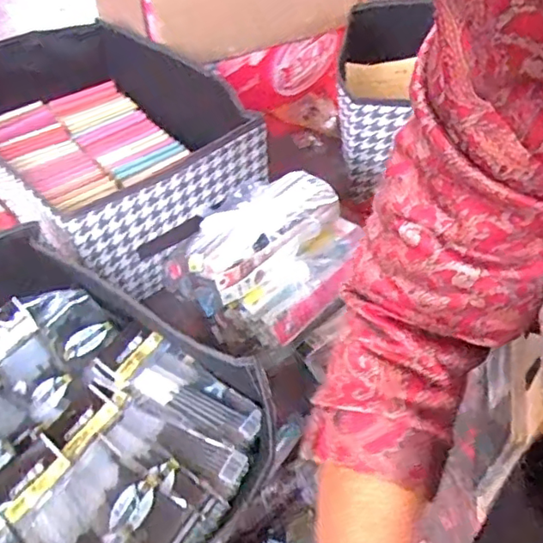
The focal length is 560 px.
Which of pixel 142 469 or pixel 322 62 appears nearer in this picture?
pixel 142 469

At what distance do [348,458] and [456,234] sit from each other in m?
0.113

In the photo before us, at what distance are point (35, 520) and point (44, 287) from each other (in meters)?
0.244

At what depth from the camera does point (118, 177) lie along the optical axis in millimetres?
784

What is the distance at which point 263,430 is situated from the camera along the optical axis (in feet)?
1.780

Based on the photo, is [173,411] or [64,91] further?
[64,91]

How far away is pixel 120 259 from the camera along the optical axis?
642 millimetres

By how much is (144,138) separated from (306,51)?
343 millimetres

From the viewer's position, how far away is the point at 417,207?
24.8 centimetres

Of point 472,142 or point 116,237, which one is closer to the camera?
point 472,142

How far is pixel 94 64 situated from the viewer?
34.25 inches

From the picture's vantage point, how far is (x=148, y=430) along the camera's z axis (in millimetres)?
537

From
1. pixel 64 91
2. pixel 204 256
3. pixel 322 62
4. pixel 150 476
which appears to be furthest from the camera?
pixel 322 62

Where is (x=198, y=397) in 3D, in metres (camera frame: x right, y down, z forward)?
(-0.073, 0.126, 0.566)

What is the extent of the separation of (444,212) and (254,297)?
386mm

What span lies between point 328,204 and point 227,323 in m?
0.175

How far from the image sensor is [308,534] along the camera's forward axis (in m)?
0.528

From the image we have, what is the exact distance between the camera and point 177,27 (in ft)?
2.645

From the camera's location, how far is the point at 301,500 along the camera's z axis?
557mm

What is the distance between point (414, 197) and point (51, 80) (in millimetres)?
791

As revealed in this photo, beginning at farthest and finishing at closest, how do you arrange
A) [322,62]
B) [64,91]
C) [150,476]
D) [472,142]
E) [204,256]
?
1. [322,62]
2. [64,91]
3. [204,256]
4. [150,476]
5. [472,142]

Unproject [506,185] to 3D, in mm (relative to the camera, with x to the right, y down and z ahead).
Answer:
(85, -31, 208)

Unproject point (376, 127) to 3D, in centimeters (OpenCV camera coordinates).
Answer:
(13.7, -18.8, 73.9)
